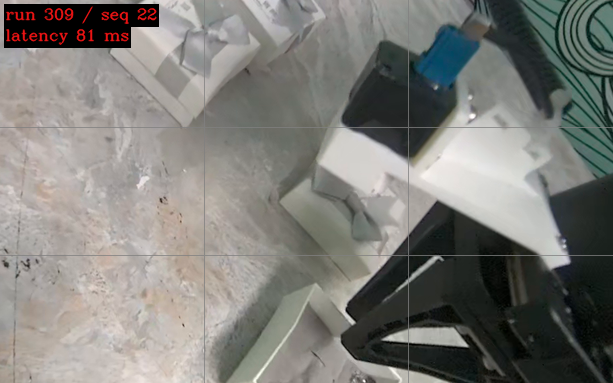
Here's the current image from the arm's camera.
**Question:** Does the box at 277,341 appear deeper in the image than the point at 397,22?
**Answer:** no

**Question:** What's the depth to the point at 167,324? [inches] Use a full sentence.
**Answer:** Relative to the camera, the point at 167,324 sits at a depth of 9.4 inches.

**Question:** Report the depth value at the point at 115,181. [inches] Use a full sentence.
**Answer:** From the lens, the point at 115,181 is about 9.9 inches away.

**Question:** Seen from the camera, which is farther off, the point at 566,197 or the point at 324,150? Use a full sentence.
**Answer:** Given the point at 566,197 and the point at 324,150, the farther one from the lens is the point at 566,197.

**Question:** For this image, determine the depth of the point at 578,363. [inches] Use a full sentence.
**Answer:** In camera coordinates, the point at 578,363 has a depth of 7.4 inches.

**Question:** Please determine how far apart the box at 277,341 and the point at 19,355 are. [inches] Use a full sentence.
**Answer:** The direct distance between the box at 277,341 and the point at 19,355 works out to 5.4 inches.

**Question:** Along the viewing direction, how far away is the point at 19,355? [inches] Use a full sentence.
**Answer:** Along the camera's viewing axis, the point at 19,355 is 7.3 inches out.

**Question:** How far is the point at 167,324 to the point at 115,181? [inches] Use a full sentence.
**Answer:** A string stretched from the point at 167,324 to the point at 115,181 would measure 3.3 inches.

